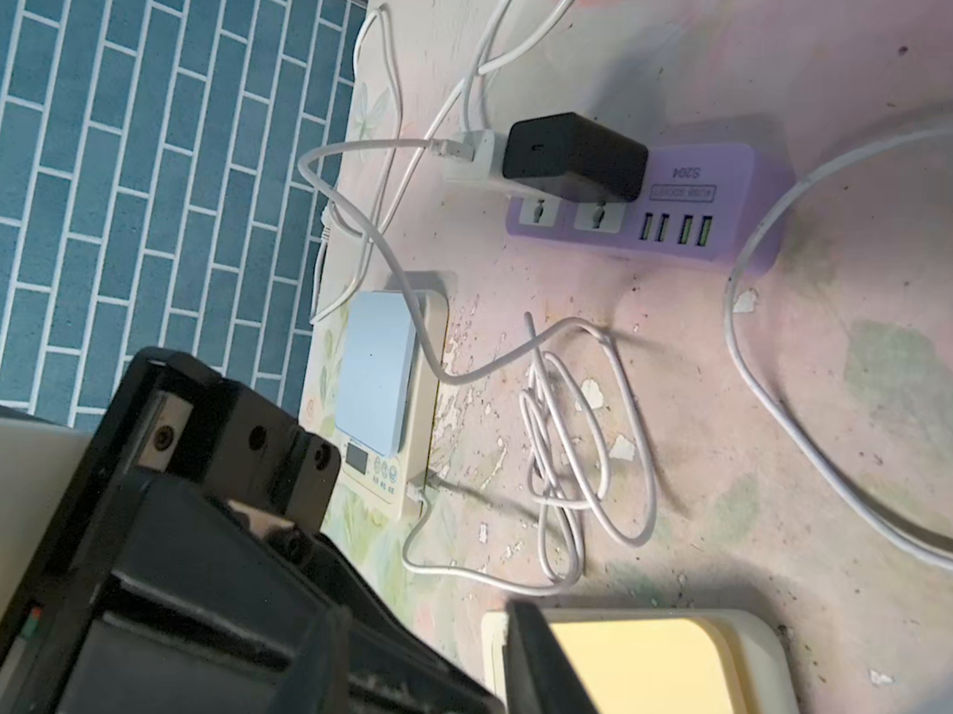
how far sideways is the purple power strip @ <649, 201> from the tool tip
The sideways correction needed to align the end effector with the purple power strip @ <649, 201> is 4.4 in to the right.

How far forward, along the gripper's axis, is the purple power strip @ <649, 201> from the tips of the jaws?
To be level with the purple power strip @ <649, 201>, the gripper must still advance 8.2 in.

